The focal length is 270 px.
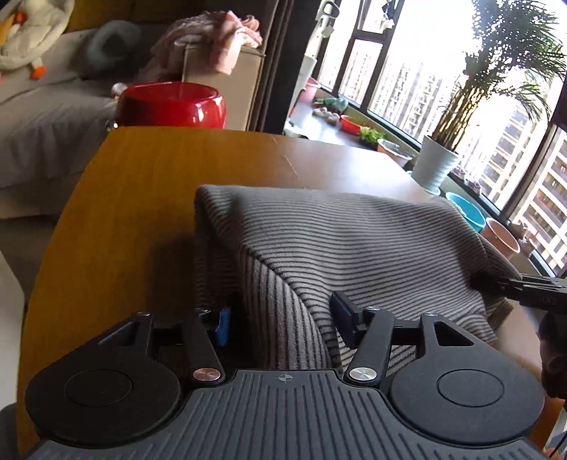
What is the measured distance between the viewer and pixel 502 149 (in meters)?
1.410

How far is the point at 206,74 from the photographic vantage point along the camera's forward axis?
2.087 feet

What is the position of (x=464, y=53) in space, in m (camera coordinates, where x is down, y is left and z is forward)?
(-1.407, -1.406, 1.337)

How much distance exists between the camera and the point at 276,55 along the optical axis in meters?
0.864

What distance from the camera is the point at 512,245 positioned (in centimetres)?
115.4

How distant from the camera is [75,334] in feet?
0.395

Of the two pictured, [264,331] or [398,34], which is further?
[398,34]

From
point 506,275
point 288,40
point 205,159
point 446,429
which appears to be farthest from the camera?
point 288,40

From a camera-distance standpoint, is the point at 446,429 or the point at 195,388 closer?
the point at 446,429

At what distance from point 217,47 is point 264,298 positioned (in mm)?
726

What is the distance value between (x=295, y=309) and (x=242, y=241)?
0.047 meters

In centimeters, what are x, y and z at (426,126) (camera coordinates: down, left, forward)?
(-101.2, -134.0, 209.0)

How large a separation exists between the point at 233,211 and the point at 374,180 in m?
0.301

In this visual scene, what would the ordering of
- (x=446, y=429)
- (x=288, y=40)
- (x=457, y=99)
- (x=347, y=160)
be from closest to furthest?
(x=446, y=429) → (x=347, y=160) → (x=288, y=40) → (x=457, y=99)

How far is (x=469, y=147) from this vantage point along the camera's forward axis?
167.8 cm

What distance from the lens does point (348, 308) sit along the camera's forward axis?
0.385 feet

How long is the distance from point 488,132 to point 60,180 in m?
2.558

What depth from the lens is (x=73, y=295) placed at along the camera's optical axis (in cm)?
13.9

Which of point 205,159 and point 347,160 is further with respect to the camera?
point 347,160

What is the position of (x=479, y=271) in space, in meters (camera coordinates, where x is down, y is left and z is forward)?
(0.034, -0.180, 0.194)

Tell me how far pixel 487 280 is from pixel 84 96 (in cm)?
112.0

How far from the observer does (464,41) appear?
4.658 ft

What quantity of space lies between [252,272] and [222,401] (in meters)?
0.081
